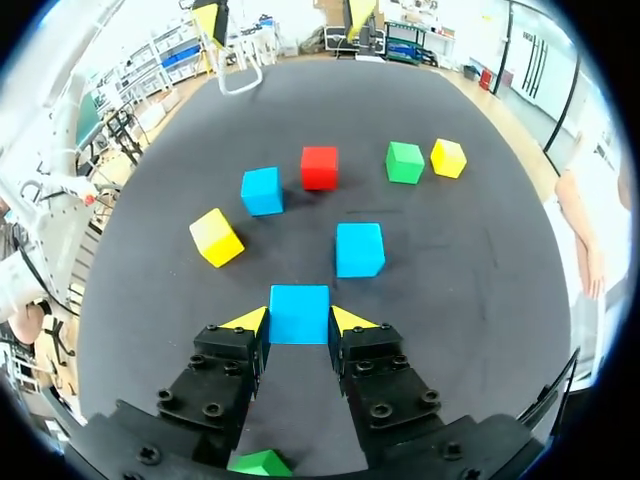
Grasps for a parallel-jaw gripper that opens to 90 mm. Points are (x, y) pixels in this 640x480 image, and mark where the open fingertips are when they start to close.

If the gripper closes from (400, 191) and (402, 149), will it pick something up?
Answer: Yes

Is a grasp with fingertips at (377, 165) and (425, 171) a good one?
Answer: Yes

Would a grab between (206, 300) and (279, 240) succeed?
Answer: No

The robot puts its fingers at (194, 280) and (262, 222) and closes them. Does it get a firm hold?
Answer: Yes

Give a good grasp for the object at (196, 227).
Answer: [[197, 258], [247, 225]]

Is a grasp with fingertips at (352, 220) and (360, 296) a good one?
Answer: Yes

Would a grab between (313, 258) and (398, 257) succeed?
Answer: Yes

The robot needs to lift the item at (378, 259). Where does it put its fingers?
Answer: [[321, 256], [390, 255]]

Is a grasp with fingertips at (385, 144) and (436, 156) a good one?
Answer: No

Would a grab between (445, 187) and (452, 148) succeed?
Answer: Yes

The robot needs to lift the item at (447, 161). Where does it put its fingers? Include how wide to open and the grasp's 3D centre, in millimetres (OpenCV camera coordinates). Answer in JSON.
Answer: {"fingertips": [[422, 158], [469, 176]], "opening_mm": 63, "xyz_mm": [158, -73, 191]}

